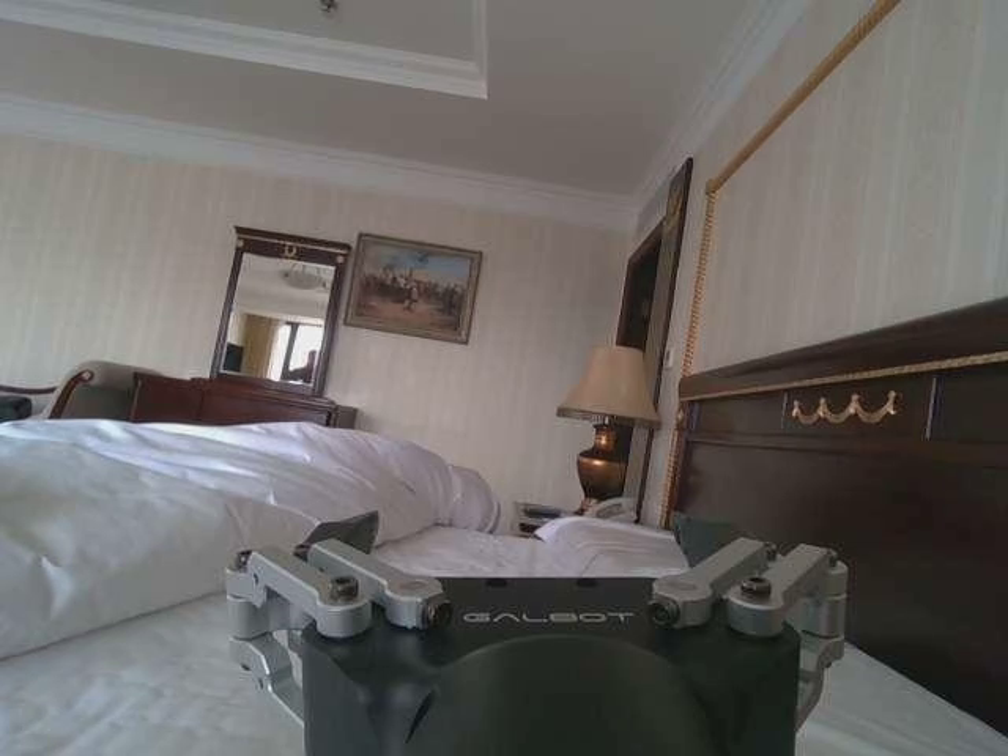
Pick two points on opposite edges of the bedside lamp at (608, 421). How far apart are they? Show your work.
Actual size ≈ 54.5 cm
Edge pixels: (593, 353), (623, 481)
Size in pixels = √((623 - 593)² + (481 - 353)²) = 131 px
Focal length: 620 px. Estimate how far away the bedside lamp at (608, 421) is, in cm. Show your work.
Distance from the camera = focal length · actual size / size in pixels = 620 · 54.5 / 131 = 257.9 cm
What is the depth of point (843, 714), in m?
0.62
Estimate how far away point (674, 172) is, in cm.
310.7
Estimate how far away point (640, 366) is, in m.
2.58
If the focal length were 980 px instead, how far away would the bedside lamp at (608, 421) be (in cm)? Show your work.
Distance from the camera = focal length · actual size / size in pixels = 980 · 54.5 / 131 = 407.7 cm
